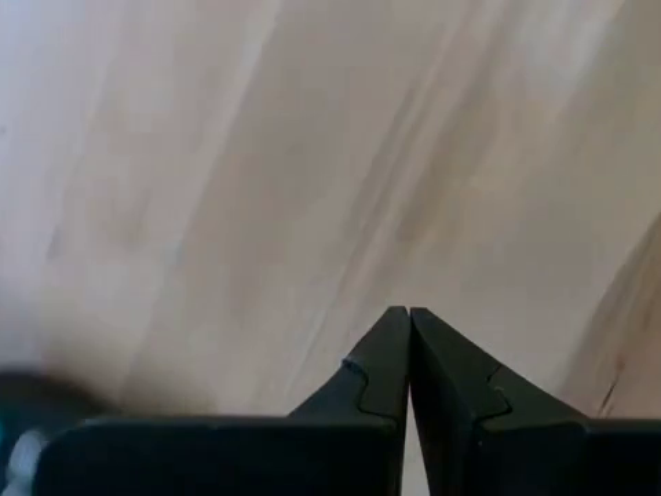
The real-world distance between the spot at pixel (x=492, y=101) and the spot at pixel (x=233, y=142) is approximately 86 millimeters.
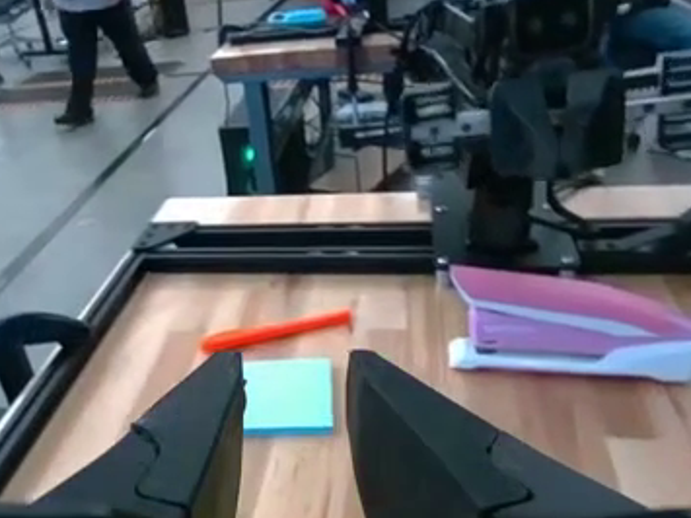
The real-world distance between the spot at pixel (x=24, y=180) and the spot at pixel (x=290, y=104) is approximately 1934 millimeters.
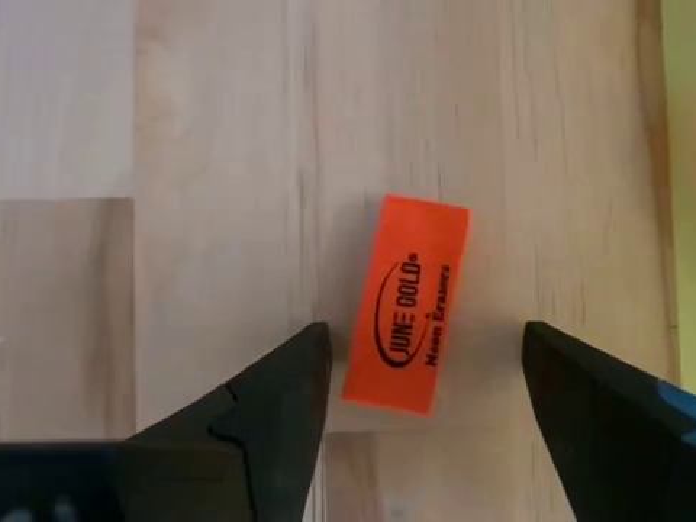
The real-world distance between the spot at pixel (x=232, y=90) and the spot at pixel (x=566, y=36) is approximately 72 millimeters.
